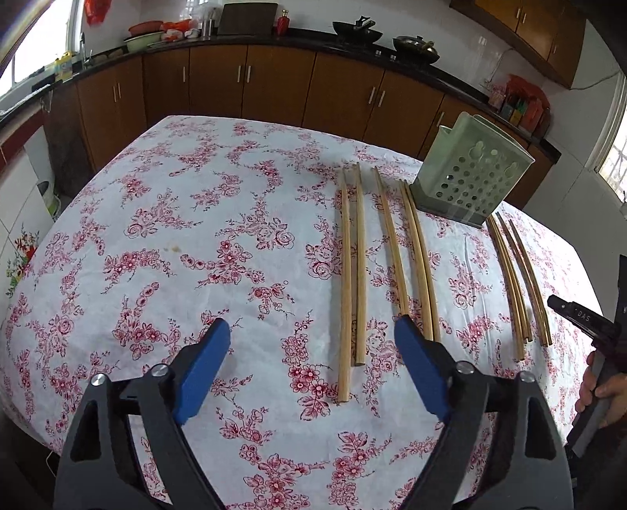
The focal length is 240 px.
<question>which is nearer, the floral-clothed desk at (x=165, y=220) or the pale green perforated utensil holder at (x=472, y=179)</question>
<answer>Closer: the floral-clothed desk</answer>
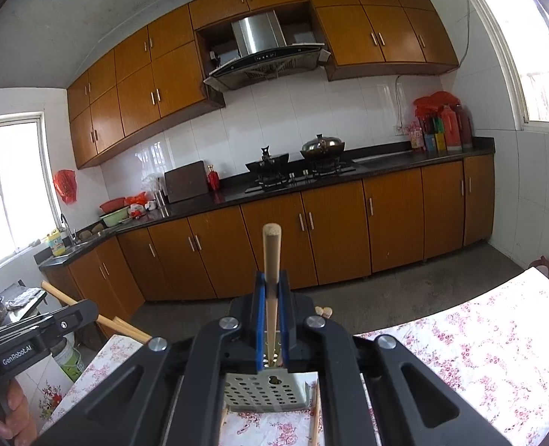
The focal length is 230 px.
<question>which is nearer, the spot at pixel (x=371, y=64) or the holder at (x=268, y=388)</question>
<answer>Closer: the holder at (x=268, y=388)</answer>
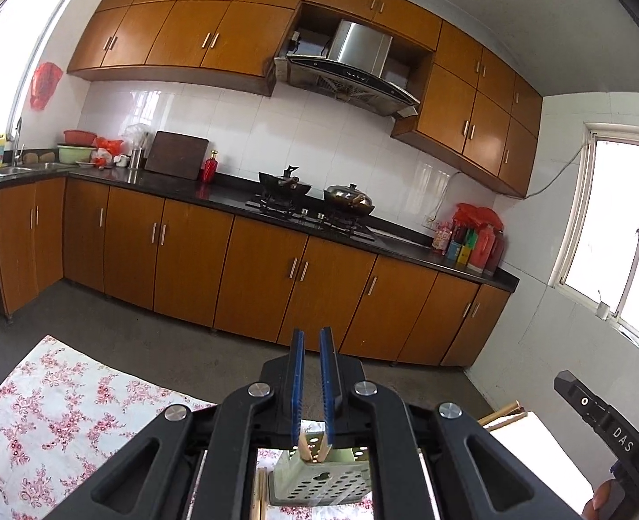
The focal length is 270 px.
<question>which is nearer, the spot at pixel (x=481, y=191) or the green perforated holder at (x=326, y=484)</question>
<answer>Closer: the green perforated holder at (x=326, y=484)</answer>
